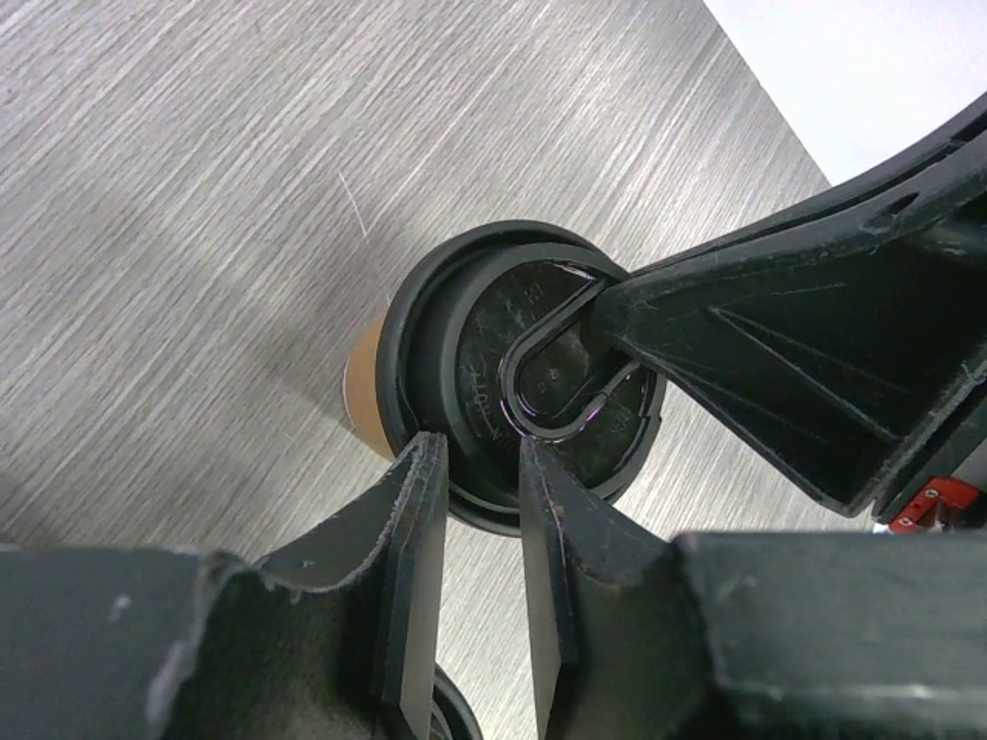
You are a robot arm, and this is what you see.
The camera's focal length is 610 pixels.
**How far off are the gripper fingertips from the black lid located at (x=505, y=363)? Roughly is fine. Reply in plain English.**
Close to 2 cm.

